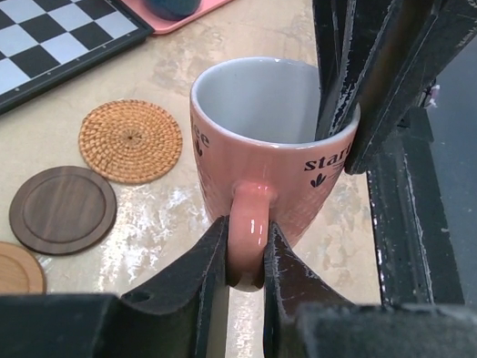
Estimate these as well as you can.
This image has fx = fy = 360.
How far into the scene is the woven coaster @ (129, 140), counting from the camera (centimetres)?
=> 38.5 cm.
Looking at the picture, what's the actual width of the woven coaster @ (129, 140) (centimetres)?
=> 10.5 cm.
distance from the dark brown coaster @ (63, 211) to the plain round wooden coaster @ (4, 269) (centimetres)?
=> 6.4 cm.
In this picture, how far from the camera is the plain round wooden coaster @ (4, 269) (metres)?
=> 0.293 m.
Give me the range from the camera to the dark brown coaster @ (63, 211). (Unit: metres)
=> 0.329 m.
